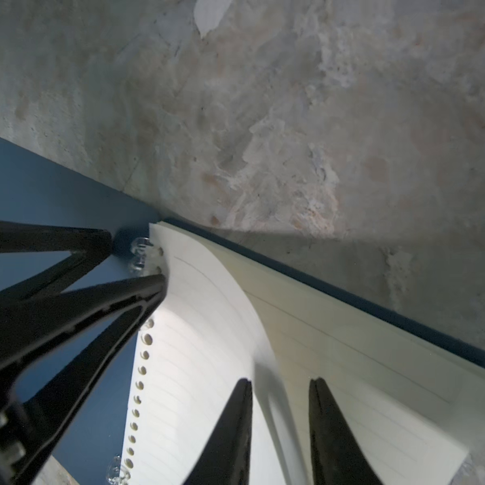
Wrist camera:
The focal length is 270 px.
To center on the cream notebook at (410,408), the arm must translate right.
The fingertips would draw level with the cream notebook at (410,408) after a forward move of 0.005 metres.
